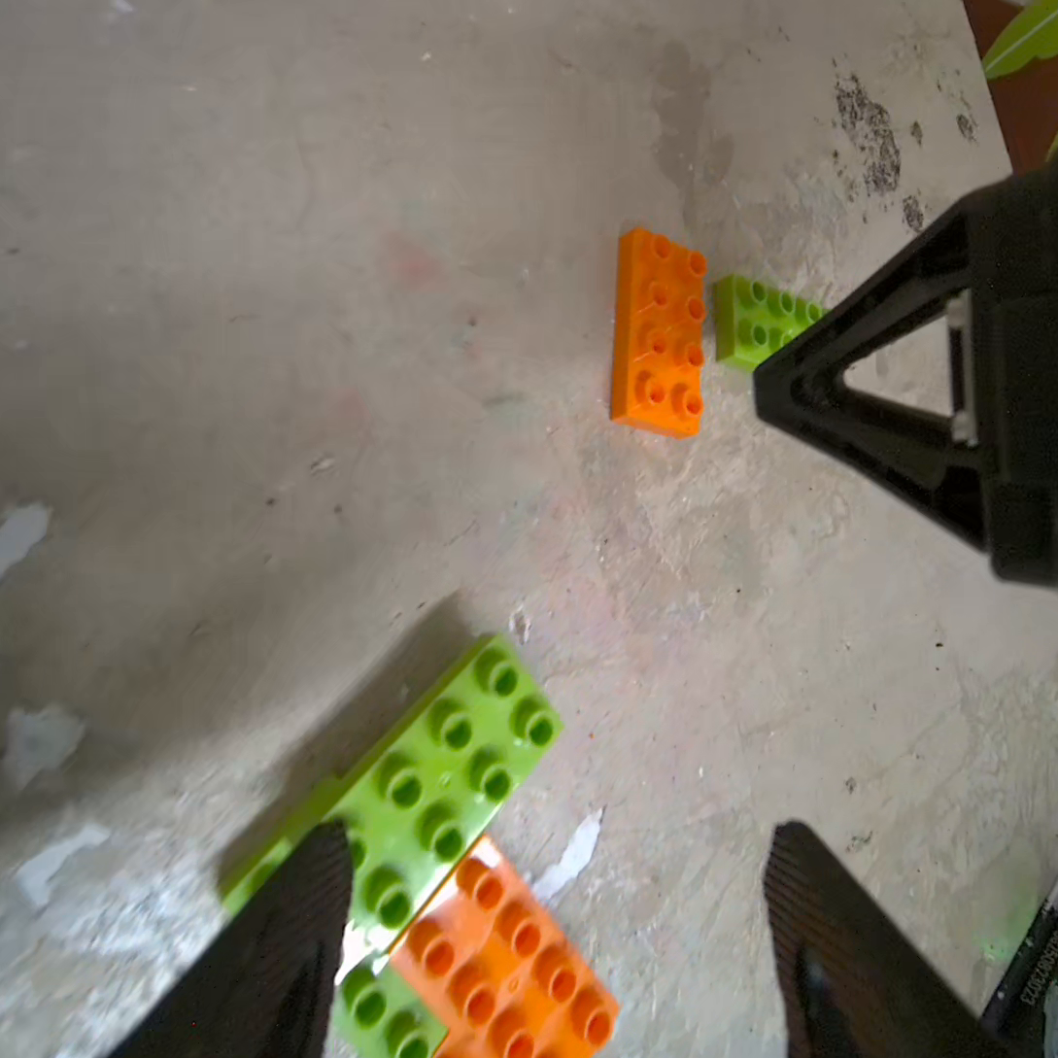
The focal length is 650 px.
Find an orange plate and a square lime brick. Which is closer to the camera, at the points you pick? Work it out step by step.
Orange plate: pixel (663, 270), depth ≈ 22.7 cm
Square lime brick: pixel (766, 315), depth ≈ 25.5 cm
Depths: 22.7 < 25.5
Closer: orange plate
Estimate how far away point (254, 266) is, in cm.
16.6
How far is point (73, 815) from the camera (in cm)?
13.4
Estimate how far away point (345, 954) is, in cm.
14.5
